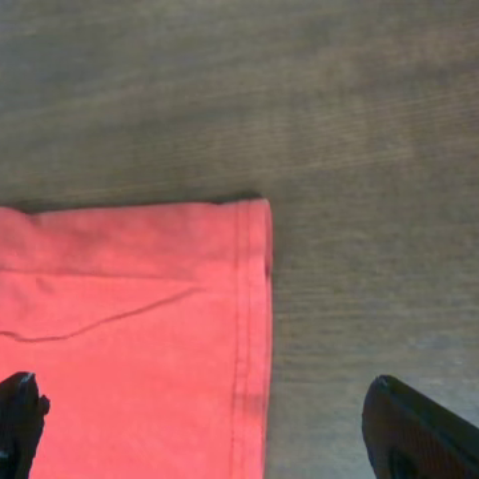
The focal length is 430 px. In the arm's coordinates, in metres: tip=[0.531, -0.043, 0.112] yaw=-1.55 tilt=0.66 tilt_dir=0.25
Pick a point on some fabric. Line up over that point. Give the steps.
Fabric: at (109, 300)
Spot straight below the gripper: (247, 360)
Error right in the picture ~ -0.072 m
Error up in the picture ~ 0.031 m
Picture right, in the arm's axes = (cos(yaw), sin(yaw)) = (cos(-1.55), sin(-1.55)) = (0.021, -1.000)
Picture up, in the arm's axes = (-sin(yaw), cos(yaw)) = (1.000, 0.021)
Move = error right * picture right + error up * picture up = -0.072 * (0.021, -1.000) + 0.031 * (1.000, 0.021) = (0.029, 0.073) m
Goal = tip + move = (0.531, -0.043) + (0.029, 0.073) = (0.560, 0.030) m
Length of the move = sqrt(0.029**2 + 0.073**2) = 0.079 m
Lined up already (within 0.02 m)? 0.079 >= 0.02, so no
